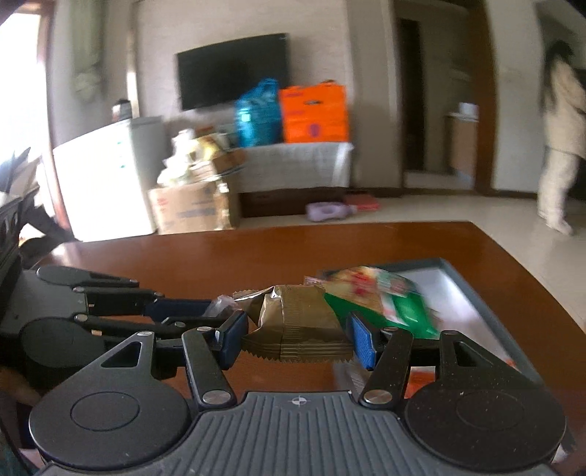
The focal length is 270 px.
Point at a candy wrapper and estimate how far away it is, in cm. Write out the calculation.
Pixel: (297, 324)
Opposite edges: (292, 285), (294, 362)
Span in pixels = √((294 − 292)² + (362 − 285)²) = 77 px
Real span ≈ 3.8 cm
Distance from the camera = focal length × real span ÷ span in pixels = 270 × 3.8 ÷ 77 = 13.3 cm
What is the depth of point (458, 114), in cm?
259.6
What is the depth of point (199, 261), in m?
0.476
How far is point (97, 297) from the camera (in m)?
0.146
